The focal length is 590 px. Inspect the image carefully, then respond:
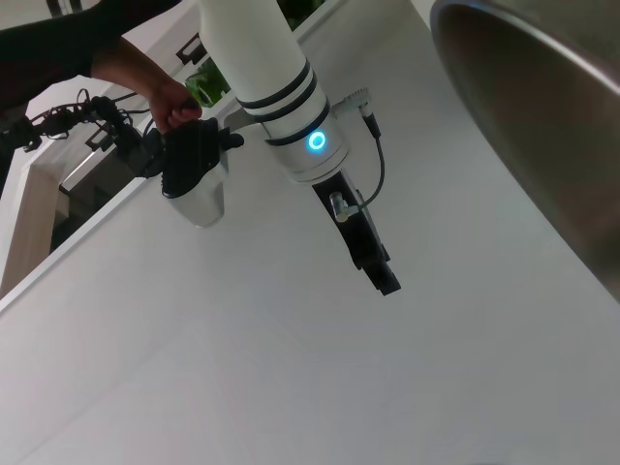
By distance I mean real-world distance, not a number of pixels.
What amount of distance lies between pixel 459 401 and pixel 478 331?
7.6cm

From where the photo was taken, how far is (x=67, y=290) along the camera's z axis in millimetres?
1213

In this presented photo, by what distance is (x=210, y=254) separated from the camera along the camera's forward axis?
98.9 centimetres

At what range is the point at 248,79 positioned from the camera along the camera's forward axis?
442 mm

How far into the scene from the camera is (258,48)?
1.409 ft

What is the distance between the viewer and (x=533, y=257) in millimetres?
637

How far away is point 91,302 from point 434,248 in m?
0.710

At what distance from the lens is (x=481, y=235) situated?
689 mm

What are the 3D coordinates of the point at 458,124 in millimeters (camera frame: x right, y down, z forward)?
(209, -150, 801)

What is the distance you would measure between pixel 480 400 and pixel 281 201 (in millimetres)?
466

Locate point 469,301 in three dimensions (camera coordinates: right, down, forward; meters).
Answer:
(0.183, 0.074, 0.656)

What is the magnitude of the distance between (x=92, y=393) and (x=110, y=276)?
9.47 inches

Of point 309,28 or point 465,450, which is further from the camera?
point 309,28

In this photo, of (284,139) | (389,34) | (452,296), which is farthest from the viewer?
(389,34)

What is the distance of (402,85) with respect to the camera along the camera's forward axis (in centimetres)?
91.3

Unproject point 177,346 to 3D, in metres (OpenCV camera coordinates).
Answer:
(-0.195, 0.173, 0.917)

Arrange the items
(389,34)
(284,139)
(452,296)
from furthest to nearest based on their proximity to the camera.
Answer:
(389,34) > (452,296) > (284,139)

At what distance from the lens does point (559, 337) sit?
22.72 inches

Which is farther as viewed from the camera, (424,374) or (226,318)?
(226,318)

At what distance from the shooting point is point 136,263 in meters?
1.113

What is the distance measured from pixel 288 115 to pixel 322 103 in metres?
0.031

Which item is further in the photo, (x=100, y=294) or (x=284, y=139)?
(x=100, y=294)

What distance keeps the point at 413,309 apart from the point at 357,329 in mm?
76
